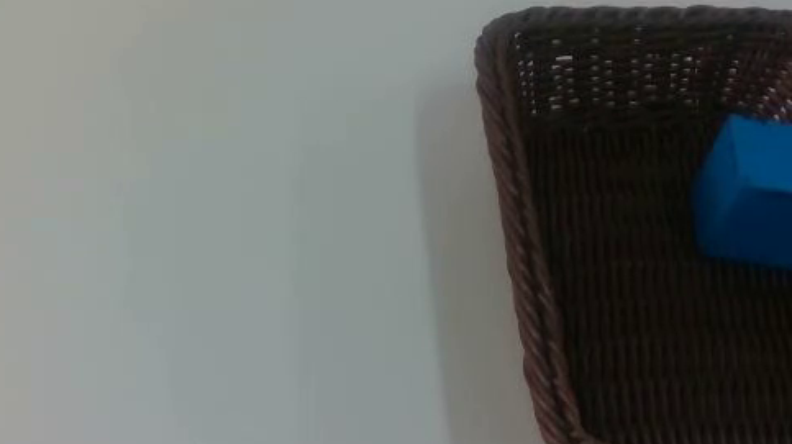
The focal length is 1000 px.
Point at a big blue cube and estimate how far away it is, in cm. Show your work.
Pixel: (746, 194)
Endpoints: (741, 117), (741, 261)
Size in the image = 261 − 117 = 144 px
Real size ≈ 6.9 cm
Depth = focal length × real size ÷ size in the image = 1000 × 6.9 ÷ 144 = 47.9 cm
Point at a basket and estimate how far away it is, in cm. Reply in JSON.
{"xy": [515, 251], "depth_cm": 43.8}
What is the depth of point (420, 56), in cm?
63.1
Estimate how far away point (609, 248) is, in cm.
51.2
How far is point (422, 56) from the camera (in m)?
0.631
